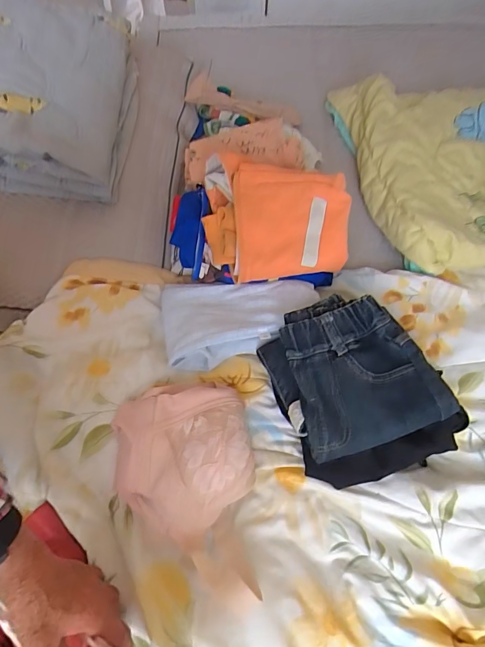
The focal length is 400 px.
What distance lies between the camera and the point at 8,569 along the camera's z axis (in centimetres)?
32.0

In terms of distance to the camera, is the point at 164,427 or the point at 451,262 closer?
the point at 164,427

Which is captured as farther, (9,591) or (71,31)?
(71,31)

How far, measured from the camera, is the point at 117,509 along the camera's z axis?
44.8 centimetres

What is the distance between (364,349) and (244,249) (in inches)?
8.50

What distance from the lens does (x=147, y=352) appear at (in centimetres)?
52.9

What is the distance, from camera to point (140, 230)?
655 mm

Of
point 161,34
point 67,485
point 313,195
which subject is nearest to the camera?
point 67,485

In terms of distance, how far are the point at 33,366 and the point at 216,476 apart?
0.267m

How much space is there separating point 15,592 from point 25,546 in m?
0.033

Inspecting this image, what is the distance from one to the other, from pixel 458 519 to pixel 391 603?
117 millimetres

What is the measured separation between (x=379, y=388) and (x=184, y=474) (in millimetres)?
234

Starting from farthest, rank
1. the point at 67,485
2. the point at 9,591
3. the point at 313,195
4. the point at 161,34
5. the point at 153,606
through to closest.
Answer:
the point at 161,34, the point at 313,195, the point at 67,485, the point at 153,606, the point at 9,591

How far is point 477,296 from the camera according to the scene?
0.587m

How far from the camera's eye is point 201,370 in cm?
52.8

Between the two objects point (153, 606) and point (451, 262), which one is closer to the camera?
point (153, 606)

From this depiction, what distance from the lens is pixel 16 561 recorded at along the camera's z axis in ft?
1.055

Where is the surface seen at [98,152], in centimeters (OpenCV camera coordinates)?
(-21.2, -25.2, 58.6)

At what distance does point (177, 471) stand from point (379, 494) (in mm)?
235

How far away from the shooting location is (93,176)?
57.0 centimetres

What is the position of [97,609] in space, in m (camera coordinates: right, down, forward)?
(-0.128, 0.253, 0.352)

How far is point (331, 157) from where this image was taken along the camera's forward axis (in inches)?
31.19

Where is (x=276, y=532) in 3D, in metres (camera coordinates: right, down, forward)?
(0.040, 0.240, 0.458)
